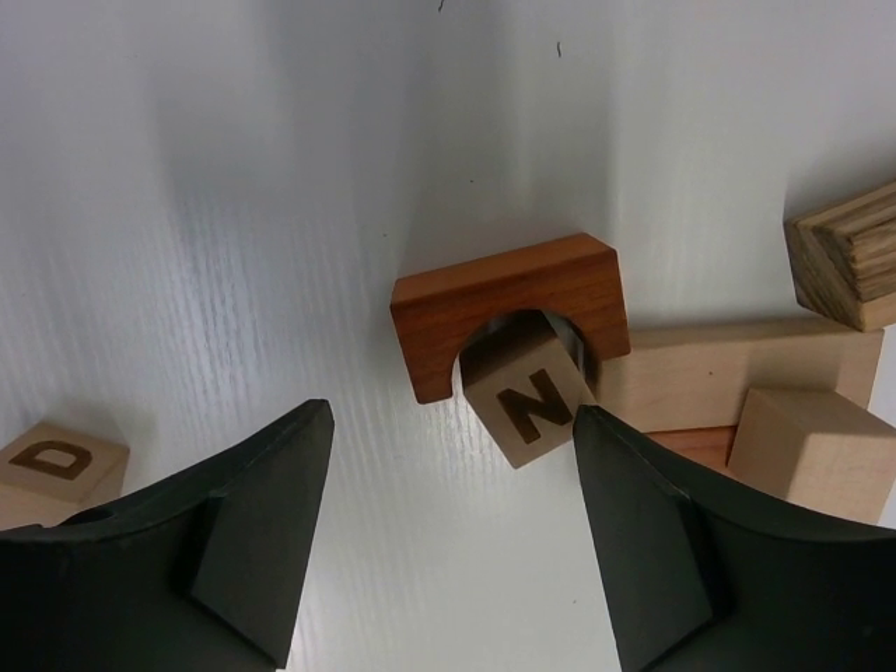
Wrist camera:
Sweeping the reddish arch block at column 567, row 276 closer to the small cube at column 58, row 472: fingers go on which side of the reddish arch block at column 567, row 276, left or right, in the camera view?

right

From the camera's viewpoint, should the pale lettered cube at column 524, row 384 be moved right or left to close the sideways gap to the small cube at column 58, row 472?

left

